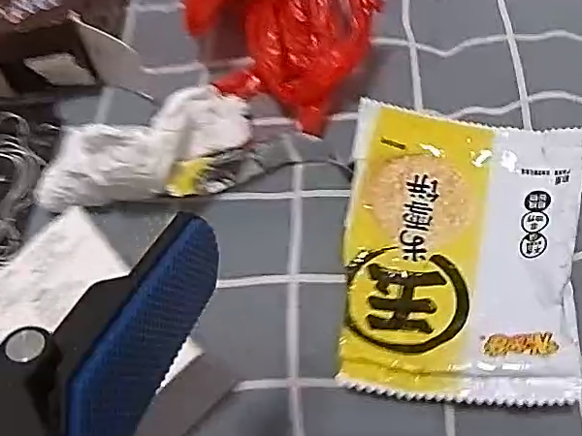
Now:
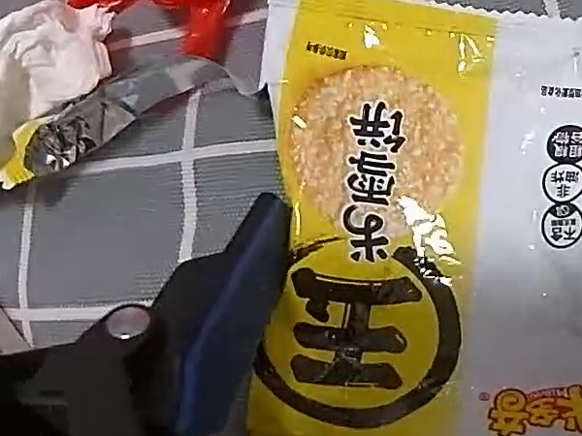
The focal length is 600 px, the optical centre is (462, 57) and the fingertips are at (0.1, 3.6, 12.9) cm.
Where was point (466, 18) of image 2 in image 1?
[477, 131]
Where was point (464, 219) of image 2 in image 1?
[473, 240]
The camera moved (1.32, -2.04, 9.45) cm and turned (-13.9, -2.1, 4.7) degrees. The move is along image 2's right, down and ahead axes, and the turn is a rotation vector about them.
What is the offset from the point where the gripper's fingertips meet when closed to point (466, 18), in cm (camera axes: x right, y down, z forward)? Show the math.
In image 1: (477, 131)
Lens distortion: small
Without the rotation = (477, 131) rotated by (13.9, 2.1, -4.7) degrees = (499, -18)
Disparity in y = -18 − 18 = -36 px
Pixels from centre = -18 − 57 = -75 px
Depth = (focal length × move down − pixels from centre × move ahead) ÷ disparity = (600 × (-2.04) − (-75) × 9.45) ÷ (-36) = (-1224 − (-708.75)) ÷ (-36) = -515.25 ÷ (-36) = 14.3 cm
Right of the camera = (x − centre x) × depth ÷ focal length = (466 − 462) × 14.3 ÷ 600 = 0.1 cm
Down from the camera = (y − centre y) × depth ÷ focal length = (18 − 57) × 14.3 ÷ 600 = -0.9 cm
From the fingertips = (right, down, depth) − fingertips = (0.1, -0.9, 14.3) − (0.1, 3.6, 12.9) = (0.0, -4.5, 1.4) cm
Between the fingers? no
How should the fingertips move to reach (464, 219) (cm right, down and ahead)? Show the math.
In image 1: (473, 240)
Lens distortion: small
Without the rotation = (473, 240) rotated by (13.9, 2.1, -4.7) degrees = (503, 87)
Disparity in y = 87 − 219 = -132 px
Pixels from centre = 87 − 57 = 30 px
Depth = (focal length × move down − pixels from centre × move ahead) ÷ disparity = (600 × (-2.04) − 30 × 9.45) ÷ (-132) = (-1224 − 283.5) ÷ (-132) = -1507.5 ÷ (-132) = 11.4 cm
Right of the camera = (x − centre x) × depth ÷ focal length = (464 − 462) × 11.4 ÷ 600 = 0.0 cm
Down from the camera = (y − centre y) × depth ÷ focal length = (219 − 57) × 11.4 ÷ 600 = 3.1 cm
From the fingertips = (right, down, depth) − fingertips = (0.0, 3.1, 11.4) − (0.1, 3.6, 12.9) = (-0.1, -0.5, -1.5) cm
Between the fingers? yes
